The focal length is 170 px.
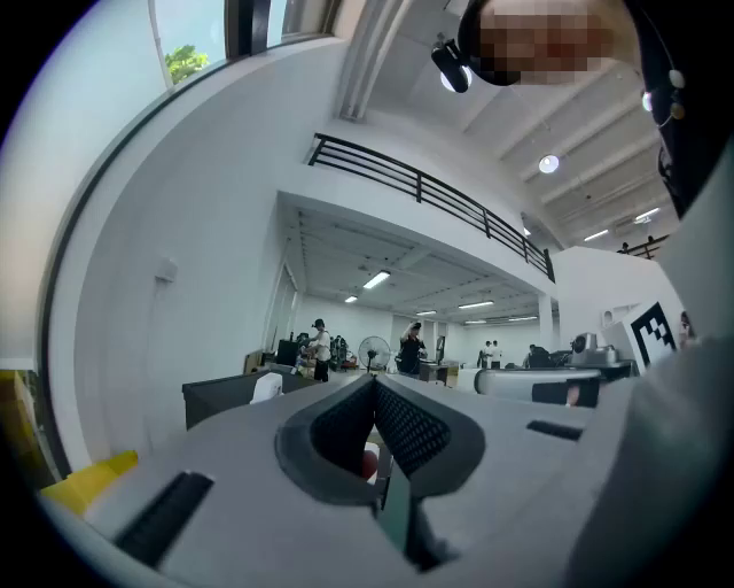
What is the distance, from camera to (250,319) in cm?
164.3

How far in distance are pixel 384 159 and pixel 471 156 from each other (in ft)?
8.076

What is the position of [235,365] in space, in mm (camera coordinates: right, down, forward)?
(-1281, 723, 1325)

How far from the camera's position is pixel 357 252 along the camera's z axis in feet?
10.251

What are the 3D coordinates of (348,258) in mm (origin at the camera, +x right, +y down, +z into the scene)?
(-443, -629, 3428)

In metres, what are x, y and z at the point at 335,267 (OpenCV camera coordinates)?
(-0.794, -0.531, 3.892)

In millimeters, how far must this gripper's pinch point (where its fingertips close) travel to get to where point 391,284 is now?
4393

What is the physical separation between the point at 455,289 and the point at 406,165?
2.968 metres

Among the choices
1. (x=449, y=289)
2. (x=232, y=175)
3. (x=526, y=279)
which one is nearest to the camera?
(x=232, y=175)

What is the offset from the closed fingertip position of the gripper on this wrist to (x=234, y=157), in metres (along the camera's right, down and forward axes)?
(-0.760, -0.788, 0.557)

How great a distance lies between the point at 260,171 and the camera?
102.3cm

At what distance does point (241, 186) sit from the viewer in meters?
0.858

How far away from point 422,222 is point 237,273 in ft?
6.537

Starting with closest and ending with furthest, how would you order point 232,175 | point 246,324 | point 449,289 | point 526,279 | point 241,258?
point 232,175, point 241,258, point 246,324, point 526,279, point 449,289

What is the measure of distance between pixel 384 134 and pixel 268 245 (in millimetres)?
2707

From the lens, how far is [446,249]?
7.134ft

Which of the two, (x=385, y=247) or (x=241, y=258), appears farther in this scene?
(x=385, y=247)

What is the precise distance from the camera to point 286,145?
1.239 meters

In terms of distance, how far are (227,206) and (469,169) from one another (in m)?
4.204

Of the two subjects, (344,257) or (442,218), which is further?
(344,257)

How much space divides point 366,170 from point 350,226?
0.825 meters

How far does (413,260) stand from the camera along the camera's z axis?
2842mm

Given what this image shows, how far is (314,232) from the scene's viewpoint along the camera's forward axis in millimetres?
2668

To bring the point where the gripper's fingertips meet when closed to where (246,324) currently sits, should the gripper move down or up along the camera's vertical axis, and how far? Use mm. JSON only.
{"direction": "down", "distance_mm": 297}

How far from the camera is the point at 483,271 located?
2943 mm

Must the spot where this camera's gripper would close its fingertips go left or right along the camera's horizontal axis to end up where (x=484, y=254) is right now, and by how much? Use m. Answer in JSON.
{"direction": "right", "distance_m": 1.710}

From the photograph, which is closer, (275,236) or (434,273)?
(275,236)
